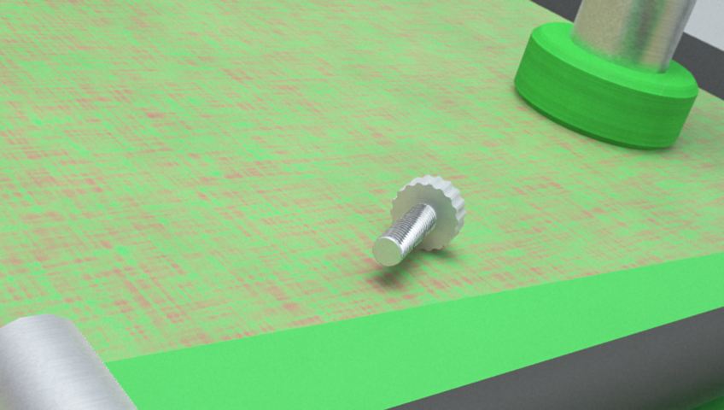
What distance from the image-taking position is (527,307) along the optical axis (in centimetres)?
32.0

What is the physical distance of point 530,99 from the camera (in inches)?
19.83

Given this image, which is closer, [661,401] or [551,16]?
[661,401]

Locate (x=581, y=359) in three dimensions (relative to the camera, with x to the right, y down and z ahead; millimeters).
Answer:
(55, 39, 251)

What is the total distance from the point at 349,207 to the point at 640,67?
212 millimetres

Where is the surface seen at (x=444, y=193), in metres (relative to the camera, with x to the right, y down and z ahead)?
(0.027, -0.004, 0.326)

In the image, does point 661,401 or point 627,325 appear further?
point 627,325

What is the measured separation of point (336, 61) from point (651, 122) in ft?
0.511

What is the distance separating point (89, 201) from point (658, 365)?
172 millimetres

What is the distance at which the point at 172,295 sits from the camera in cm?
27.1

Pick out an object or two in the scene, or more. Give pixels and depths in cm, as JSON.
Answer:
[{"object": "bolt", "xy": [421, 219], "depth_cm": 31.9}]

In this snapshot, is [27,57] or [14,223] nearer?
[14,223]

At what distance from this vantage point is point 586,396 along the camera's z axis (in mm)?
240

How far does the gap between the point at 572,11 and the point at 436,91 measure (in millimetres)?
4450

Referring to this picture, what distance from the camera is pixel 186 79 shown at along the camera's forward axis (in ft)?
1.352

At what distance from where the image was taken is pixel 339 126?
41.3 centimetres

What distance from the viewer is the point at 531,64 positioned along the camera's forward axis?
1.657 ft

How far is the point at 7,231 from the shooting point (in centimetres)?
27.6
